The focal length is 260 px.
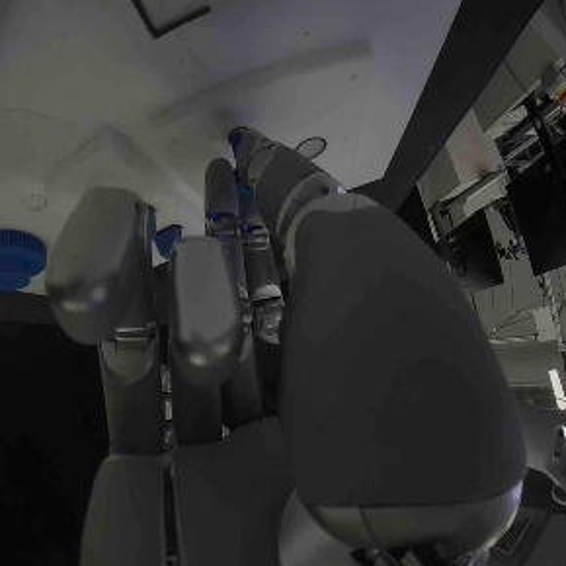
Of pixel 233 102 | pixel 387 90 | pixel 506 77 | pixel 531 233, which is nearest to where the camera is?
pixel 233 102

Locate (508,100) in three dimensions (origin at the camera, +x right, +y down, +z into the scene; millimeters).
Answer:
(789, -508, 618)

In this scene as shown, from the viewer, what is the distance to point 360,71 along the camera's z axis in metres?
0.11

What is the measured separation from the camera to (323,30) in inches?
3.43

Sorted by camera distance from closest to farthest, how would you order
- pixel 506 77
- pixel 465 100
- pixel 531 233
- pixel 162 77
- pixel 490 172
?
1. pixel 162 77
2. pixel 465 100
3. pixel 506 77
4. pixel 531 233
5. pixel 490 172

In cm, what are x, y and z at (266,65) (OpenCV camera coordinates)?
(-0.8, -7.4, 9.7)

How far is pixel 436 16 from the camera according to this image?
0.285 feet

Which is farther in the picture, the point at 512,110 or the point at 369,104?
the point at 512,110

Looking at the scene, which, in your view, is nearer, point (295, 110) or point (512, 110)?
point (295, 110)

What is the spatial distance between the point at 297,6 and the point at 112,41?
6.7 centimetres

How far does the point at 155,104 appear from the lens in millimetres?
95

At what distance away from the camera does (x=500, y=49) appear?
11.1 centimetres

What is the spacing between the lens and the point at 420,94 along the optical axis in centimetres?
14.4

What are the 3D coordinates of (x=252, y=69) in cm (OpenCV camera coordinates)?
(-1.4, -7.2, 9.7)

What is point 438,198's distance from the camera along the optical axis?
127.9 cm

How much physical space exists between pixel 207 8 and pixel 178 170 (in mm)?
91

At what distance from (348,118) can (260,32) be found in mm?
76

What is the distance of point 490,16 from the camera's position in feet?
0.28

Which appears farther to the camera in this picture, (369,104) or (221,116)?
(369,104)

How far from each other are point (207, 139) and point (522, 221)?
1.23m

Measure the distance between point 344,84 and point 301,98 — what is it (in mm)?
23

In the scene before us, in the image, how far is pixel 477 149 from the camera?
3.730ft

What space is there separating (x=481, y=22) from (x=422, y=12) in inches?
1.96
